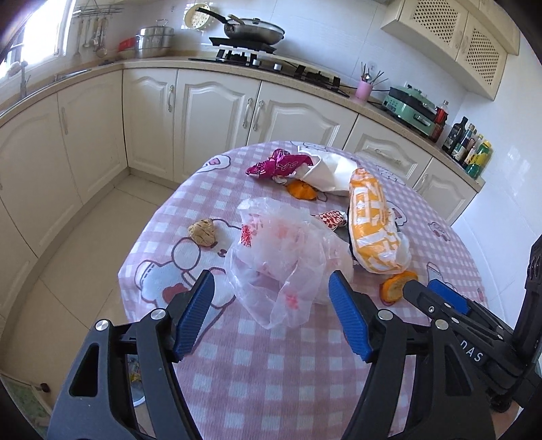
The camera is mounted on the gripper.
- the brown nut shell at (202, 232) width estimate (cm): 2.5
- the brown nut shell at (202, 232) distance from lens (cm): 17.2
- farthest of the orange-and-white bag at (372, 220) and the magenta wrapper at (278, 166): magenta wrapper
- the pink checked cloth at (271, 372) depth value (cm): 11.7
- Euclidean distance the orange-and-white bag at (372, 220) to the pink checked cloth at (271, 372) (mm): 162
